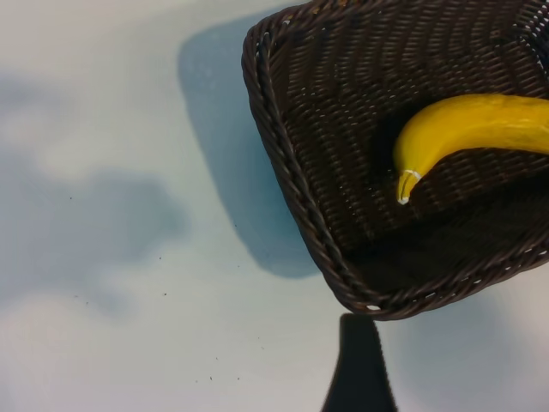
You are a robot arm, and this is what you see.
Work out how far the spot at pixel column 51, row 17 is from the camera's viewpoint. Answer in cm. The camera is 37.3 cm from the spot at pixel column 51, row 17.
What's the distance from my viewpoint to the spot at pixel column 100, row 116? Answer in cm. That's 36.1 cm.
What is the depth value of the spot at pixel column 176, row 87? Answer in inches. Around 14.9 in.
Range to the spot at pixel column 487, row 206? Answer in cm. The depth is 38.3 cm.
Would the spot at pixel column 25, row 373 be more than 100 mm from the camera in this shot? Yes.
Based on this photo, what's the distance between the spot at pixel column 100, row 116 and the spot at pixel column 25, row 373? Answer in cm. It's about 19.6 cm.
